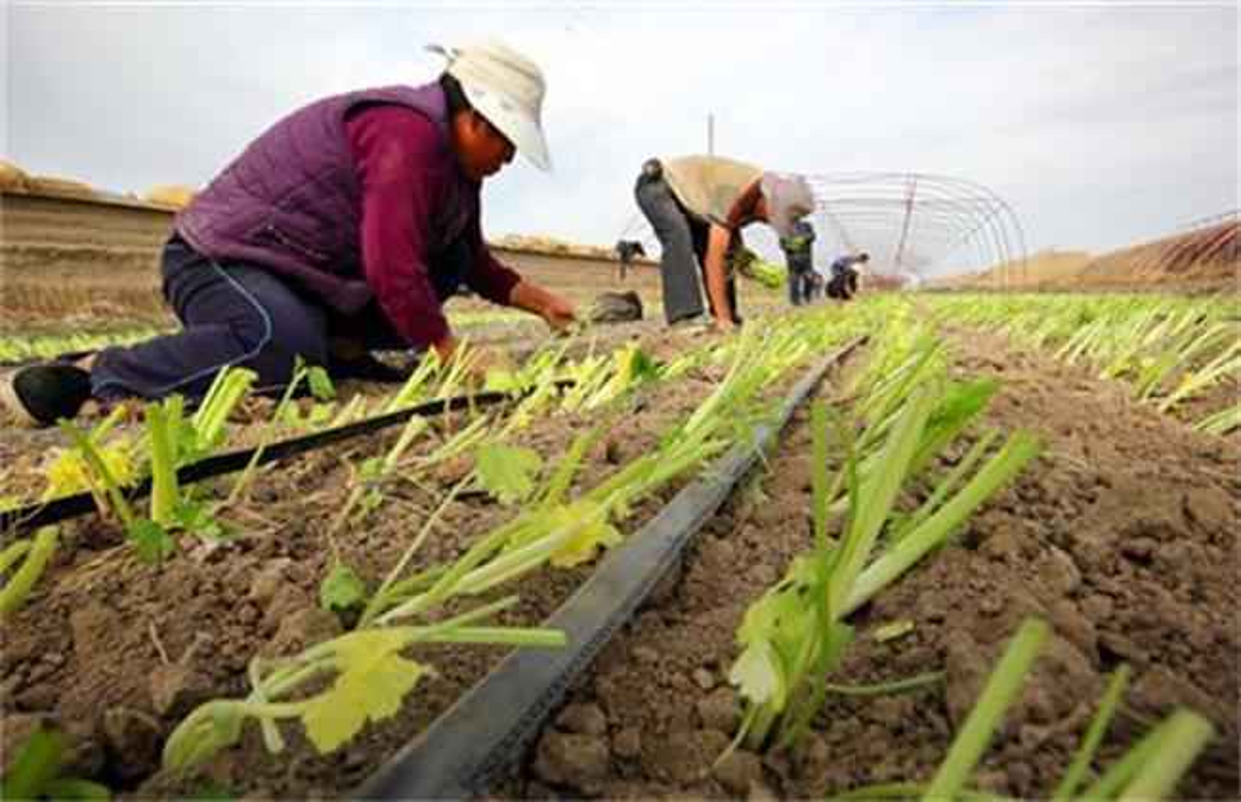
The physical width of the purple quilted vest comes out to 0.6 meters.
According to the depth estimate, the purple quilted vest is 1.9 meters from the camera.
